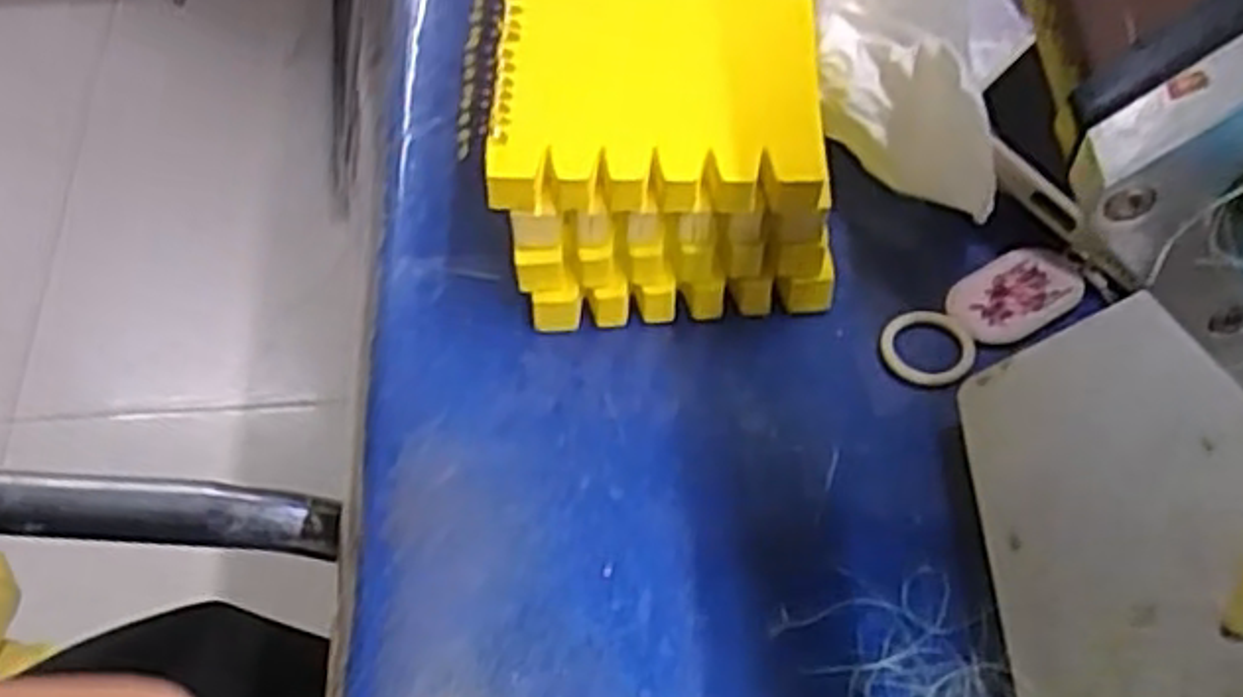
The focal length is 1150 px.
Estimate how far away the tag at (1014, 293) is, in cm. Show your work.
Edge pixels: (955, 330), (1070, 264)
Real size ~ 3.6 cm
Size in pixels = sqrt((1070 - 955)**2 + (330 - 264)**2) = 133 px
Depth = focal length * real size / size in pixels = 1150 * 3.6 / 133 = 31.1 cm
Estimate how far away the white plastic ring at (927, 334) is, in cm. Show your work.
Edge pixels: (877, 350), (976, 350)
Real size ~ 2.6 cm
Size in pixels = 976 - 877 = 99 px
Depth = focal length * real size / size in pixels = 1150 * 2.6 / 99 = 30.2 cm
